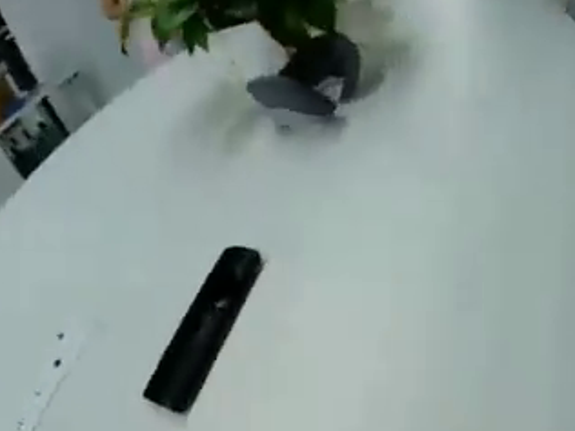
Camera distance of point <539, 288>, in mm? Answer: Roughly 234 mm.
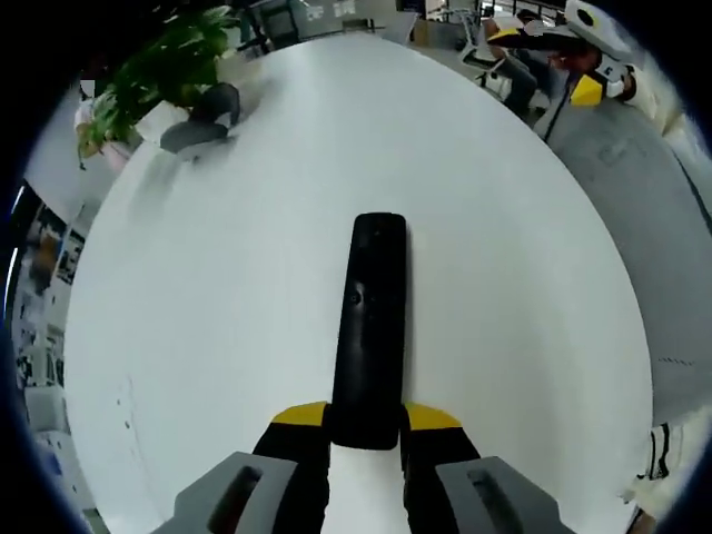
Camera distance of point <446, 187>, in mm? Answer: Roughly 190 mm.
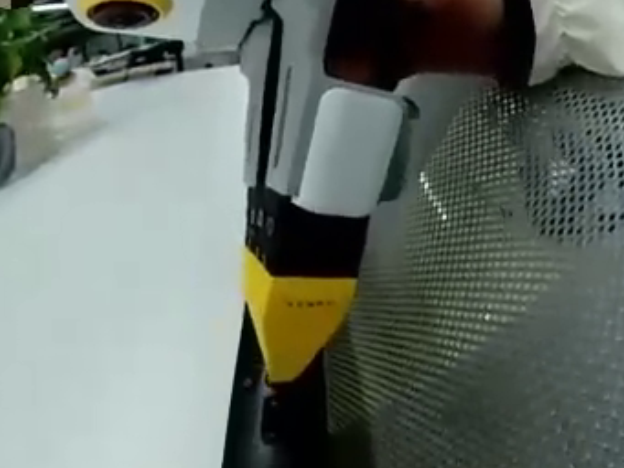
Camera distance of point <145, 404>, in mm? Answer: Roughly 141 mm.
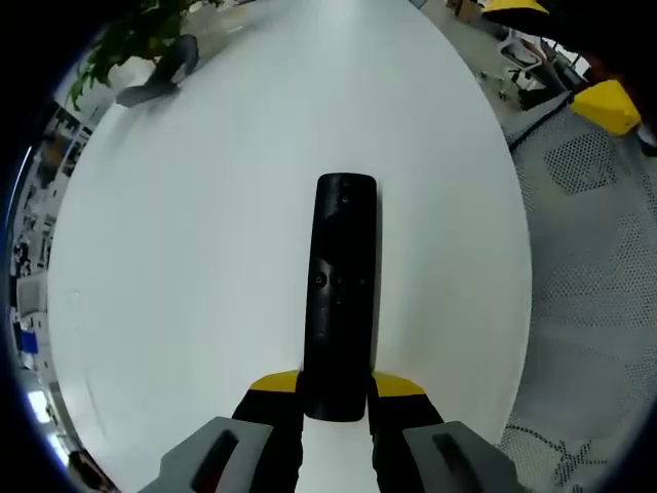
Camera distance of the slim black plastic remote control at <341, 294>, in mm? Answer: Roughly 112 mm.
